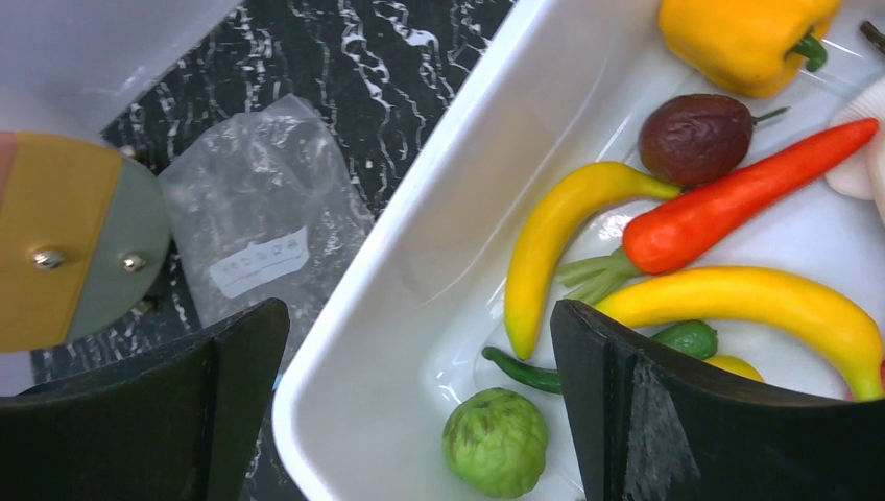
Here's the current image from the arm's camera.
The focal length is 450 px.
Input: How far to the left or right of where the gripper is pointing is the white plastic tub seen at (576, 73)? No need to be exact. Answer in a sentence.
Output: The side offset from the fingertips to the white plastic tub seen at (576, 73) works out to 0.09m to the right.
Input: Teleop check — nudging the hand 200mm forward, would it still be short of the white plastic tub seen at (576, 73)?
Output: No.
